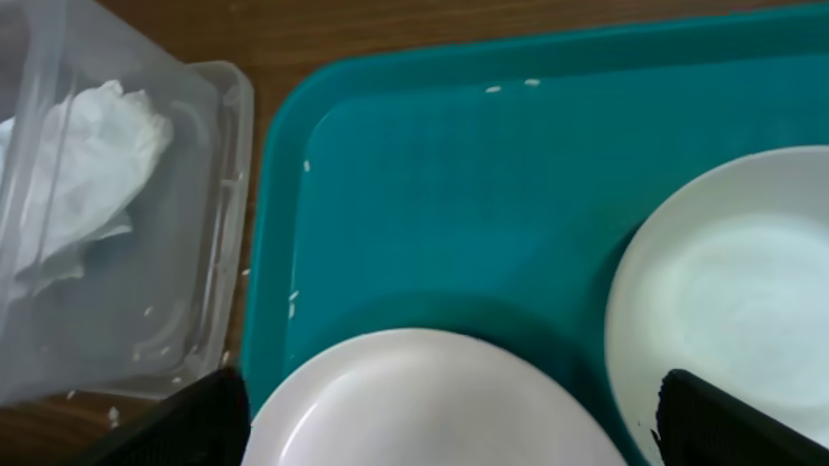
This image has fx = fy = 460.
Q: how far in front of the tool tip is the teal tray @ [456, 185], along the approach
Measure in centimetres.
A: 13.8 cm
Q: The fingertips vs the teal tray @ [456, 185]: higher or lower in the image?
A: lower
